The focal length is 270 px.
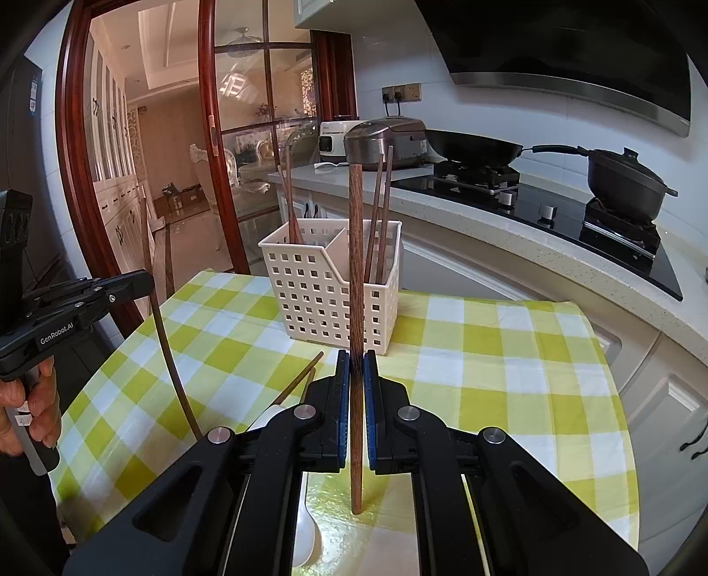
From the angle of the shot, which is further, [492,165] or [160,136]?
[160,136]

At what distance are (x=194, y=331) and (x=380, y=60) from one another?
4.959 ft

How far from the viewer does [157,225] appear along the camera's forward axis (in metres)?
3.695

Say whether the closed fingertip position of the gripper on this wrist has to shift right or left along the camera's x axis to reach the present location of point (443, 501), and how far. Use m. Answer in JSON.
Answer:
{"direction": "right", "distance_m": 0.019}

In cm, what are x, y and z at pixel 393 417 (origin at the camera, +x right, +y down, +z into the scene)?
(1.2, 3.9, 8.0)

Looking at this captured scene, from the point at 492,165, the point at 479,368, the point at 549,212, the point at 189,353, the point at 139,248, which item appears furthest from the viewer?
the point at 139,248

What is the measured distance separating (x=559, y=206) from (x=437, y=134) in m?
0.395

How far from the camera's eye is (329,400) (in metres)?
0.087

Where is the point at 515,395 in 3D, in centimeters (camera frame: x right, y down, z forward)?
(18.7, 12.0, 26.3)

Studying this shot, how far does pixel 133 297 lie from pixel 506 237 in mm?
529

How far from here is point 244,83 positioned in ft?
3.417

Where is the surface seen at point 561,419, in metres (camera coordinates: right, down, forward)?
(0.235, 0.144, 0.220)

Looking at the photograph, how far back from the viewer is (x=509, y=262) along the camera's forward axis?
46.9cm

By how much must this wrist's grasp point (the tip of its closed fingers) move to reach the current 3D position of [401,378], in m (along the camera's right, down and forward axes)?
(0.053, 0.064, 0.179)

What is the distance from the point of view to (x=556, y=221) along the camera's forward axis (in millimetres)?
457

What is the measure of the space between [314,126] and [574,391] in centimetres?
173.2

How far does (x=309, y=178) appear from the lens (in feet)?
3.181

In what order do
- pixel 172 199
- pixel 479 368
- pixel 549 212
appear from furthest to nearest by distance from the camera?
pixel 172 199
pixel 549 212
pixel 479 368

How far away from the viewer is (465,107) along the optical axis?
2.877ft

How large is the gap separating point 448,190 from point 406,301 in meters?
0.401

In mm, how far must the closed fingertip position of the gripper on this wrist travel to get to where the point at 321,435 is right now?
58

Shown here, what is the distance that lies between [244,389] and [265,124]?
4.756 feet

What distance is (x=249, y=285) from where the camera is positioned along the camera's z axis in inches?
20.14

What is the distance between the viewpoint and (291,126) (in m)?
1.345

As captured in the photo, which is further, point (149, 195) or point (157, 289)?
point (149, 195)

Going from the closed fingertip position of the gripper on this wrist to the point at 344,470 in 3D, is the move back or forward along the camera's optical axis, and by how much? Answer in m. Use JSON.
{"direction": "forward", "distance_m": 0.088}

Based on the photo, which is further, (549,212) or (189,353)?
(549,212)
